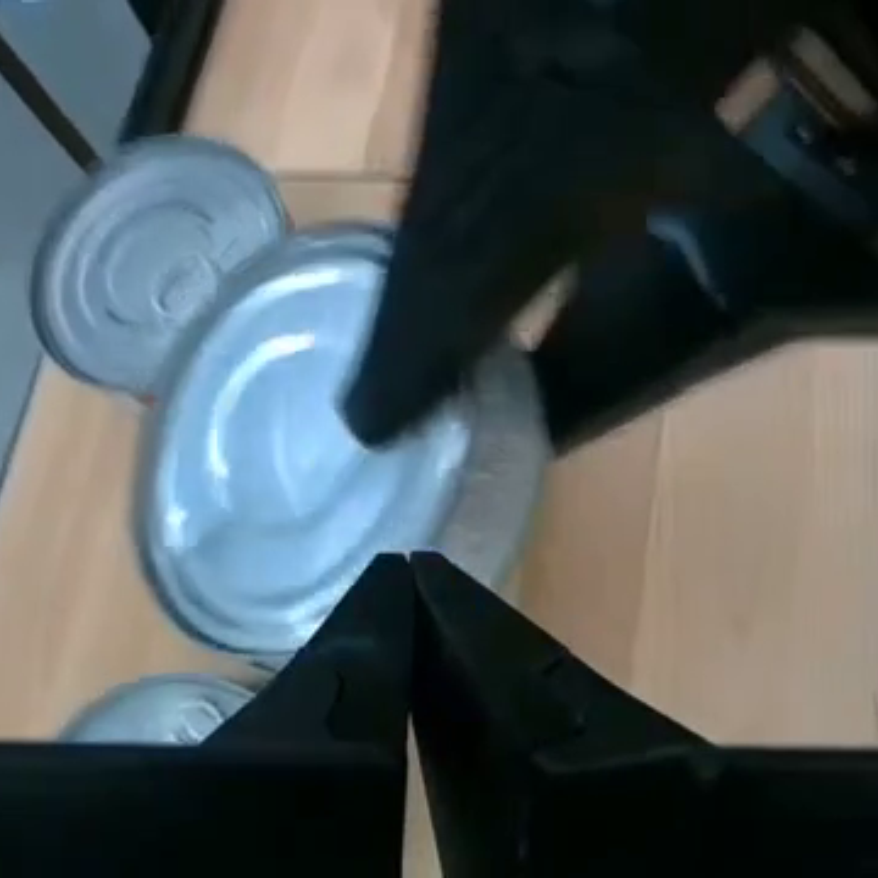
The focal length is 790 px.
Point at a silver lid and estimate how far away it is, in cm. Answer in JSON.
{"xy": [174, 210], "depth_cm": 24.5}
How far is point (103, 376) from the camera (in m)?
0.233
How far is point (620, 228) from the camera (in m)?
0.105
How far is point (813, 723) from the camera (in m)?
0.245
